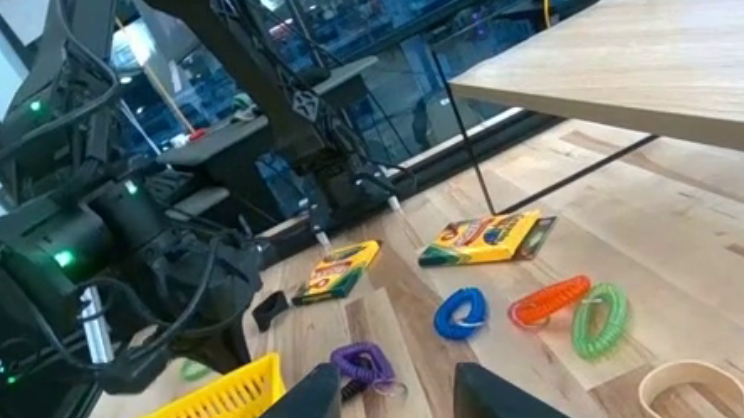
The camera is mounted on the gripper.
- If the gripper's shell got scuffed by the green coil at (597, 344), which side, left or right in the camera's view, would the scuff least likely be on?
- Left.
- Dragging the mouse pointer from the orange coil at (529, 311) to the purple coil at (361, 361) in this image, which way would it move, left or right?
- Left.
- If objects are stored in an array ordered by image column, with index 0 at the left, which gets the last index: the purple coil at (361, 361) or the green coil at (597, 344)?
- The green coil.
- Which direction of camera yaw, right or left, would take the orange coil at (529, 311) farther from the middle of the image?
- Left.
